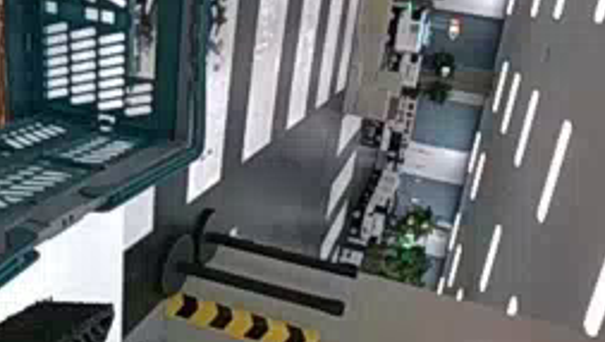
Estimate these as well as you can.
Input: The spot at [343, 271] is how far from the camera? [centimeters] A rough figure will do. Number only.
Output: 287
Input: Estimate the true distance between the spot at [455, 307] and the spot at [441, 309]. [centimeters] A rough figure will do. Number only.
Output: 10
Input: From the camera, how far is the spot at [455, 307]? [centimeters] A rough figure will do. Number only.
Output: 302
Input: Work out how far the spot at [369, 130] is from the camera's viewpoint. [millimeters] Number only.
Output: 10371
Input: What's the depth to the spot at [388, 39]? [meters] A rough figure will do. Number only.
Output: 8.85
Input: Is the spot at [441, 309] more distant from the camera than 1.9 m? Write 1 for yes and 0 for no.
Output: 1
